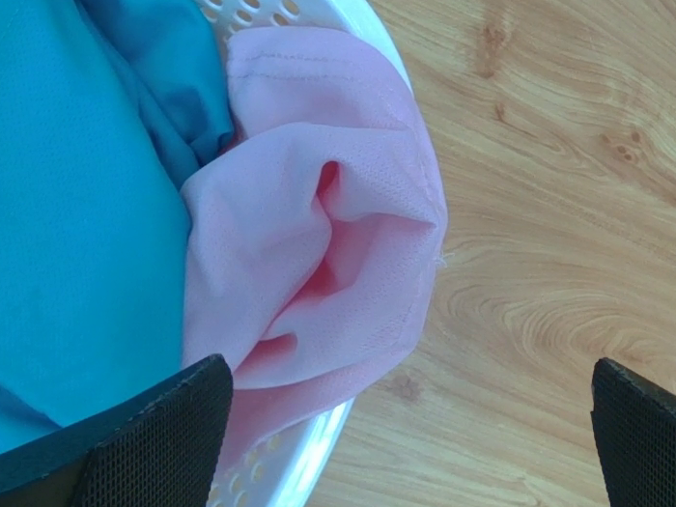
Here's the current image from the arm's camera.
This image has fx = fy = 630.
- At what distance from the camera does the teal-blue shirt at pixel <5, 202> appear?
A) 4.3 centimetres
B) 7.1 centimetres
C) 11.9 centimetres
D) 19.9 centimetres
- D) 19.9 centimetres
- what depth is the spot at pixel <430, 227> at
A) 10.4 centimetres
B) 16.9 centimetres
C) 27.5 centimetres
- B) 16.9 centimetres
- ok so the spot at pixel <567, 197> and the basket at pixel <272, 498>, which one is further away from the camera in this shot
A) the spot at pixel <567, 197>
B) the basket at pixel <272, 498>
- A) the spot at pixel <567, 197>
